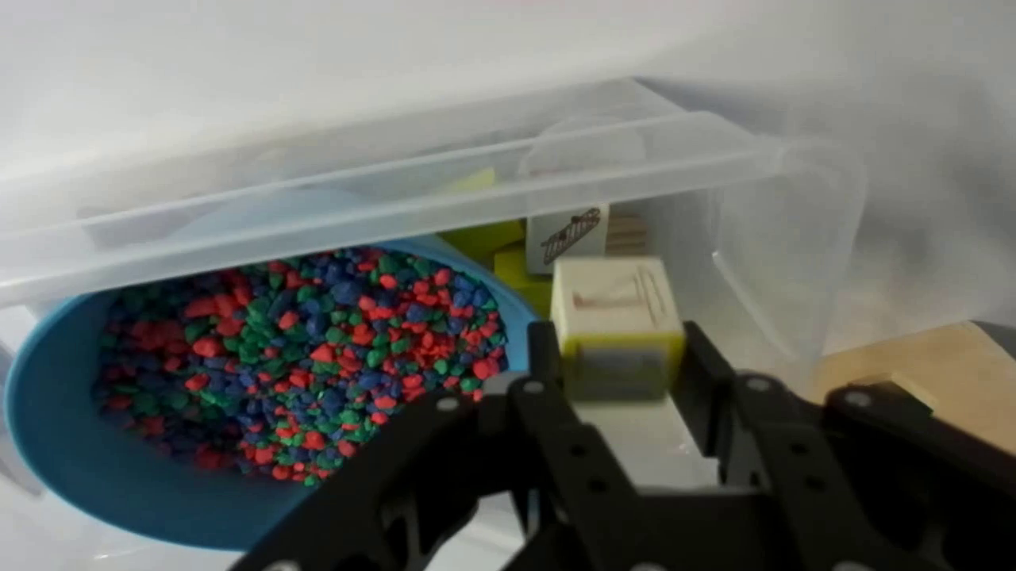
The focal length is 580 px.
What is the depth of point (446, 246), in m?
0.175
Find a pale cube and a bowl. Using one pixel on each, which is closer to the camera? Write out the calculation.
Pale cube: at (611, 296), depth ≈ 16.0 cm
Bowl: at (67, 421), depth ≈ 19.1 cm
Comparison: 16.0 < 19.1
Answer: pale cube
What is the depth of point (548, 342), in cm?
15.0
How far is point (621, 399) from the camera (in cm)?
16.1
